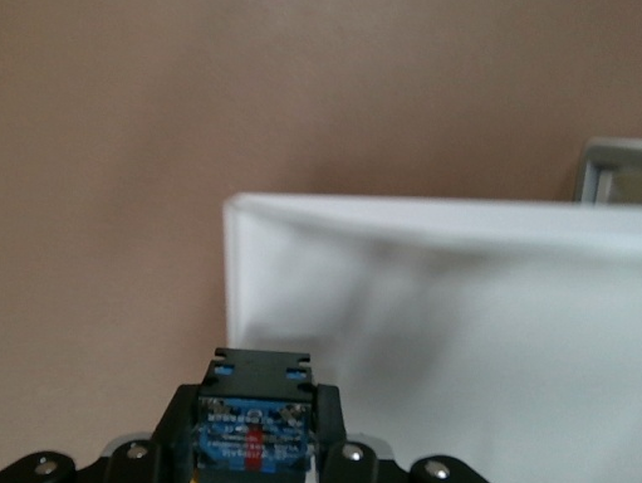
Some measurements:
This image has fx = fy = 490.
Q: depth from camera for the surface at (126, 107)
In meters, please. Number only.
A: 0.308
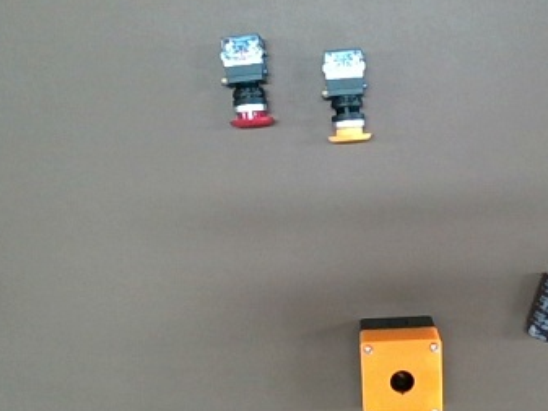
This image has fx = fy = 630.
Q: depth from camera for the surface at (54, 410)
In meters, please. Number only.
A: 0.667
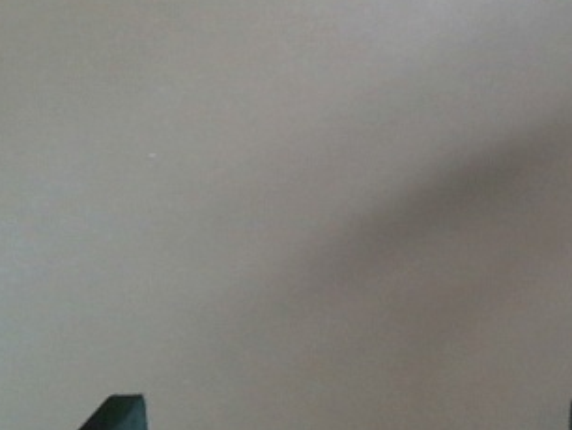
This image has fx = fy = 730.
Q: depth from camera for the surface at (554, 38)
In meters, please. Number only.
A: 0.405
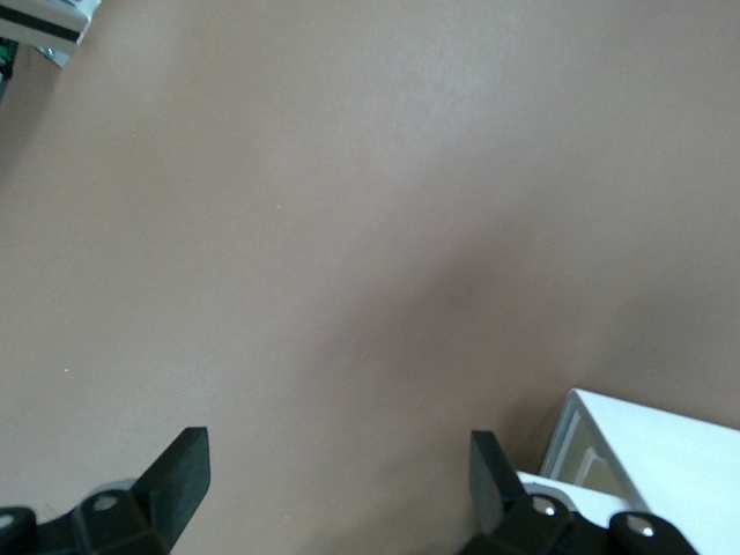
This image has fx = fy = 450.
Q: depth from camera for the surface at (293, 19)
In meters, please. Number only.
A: 0.379
